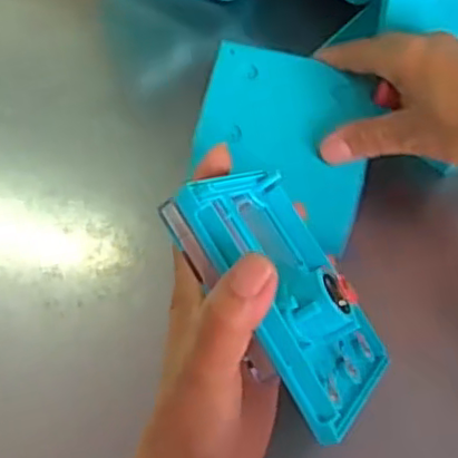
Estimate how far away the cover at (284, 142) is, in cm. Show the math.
Opposite edges: (375, 84), (325, 251)
Real size ≈ 10.5 cm
Size in the image = √((375 - 325)² + (251 - 84)²) = 174 px
Focal length ≈ 700 px
Distance from the camera = focal length · real size / size in the image = 700 · 10.5 / 174 = 42.2 cm
